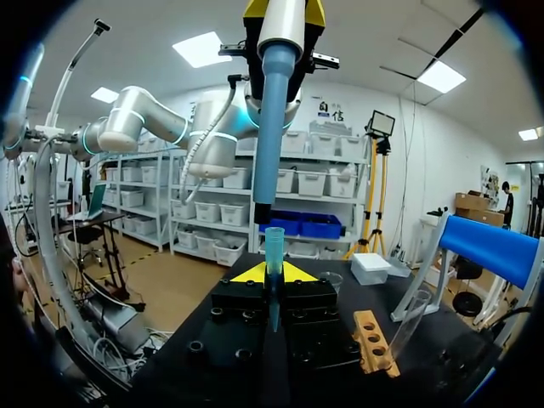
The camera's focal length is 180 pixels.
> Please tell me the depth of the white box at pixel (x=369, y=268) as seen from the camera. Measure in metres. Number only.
0.475
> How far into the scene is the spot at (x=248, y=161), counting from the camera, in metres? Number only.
2.287
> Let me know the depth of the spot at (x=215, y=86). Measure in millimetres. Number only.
2435
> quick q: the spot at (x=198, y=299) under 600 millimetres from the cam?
no
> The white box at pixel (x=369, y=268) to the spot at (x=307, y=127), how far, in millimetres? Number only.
2149
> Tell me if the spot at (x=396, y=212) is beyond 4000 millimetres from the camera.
no
